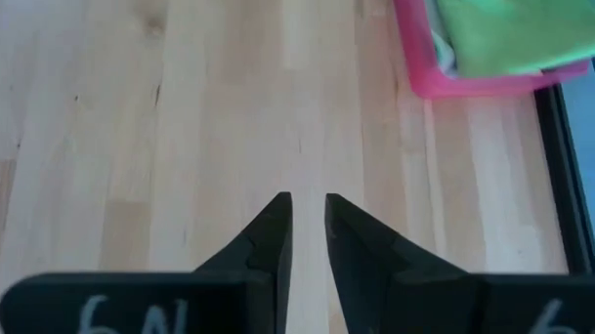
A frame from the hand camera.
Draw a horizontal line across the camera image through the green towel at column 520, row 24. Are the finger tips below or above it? below
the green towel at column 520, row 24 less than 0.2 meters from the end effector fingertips no
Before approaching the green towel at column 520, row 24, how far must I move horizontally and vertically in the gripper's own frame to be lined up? 0.260 meters right, 0.072 meters up
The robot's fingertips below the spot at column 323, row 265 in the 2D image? no
